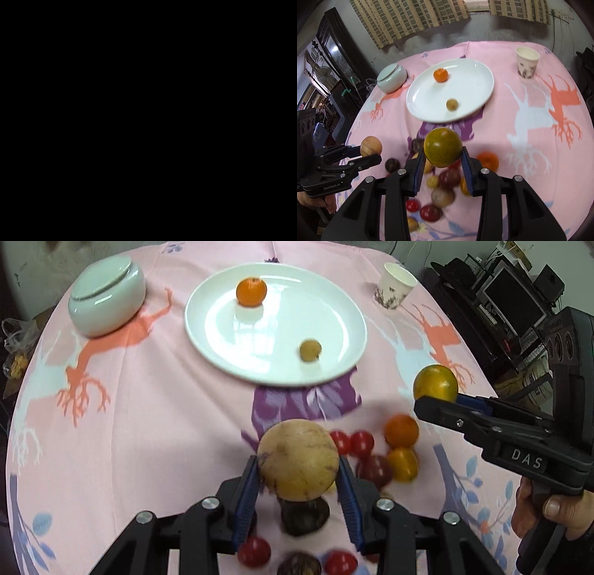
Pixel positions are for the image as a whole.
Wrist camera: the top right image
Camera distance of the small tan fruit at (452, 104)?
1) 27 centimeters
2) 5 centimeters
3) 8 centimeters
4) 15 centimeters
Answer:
1) 27 centimeters
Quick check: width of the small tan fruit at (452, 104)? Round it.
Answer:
3 centimeters
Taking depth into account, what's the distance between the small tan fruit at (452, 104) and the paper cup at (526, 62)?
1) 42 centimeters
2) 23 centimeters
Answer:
2) 23 centimeters
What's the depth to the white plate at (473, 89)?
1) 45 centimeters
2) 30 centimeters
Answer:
2) 30 centimeters
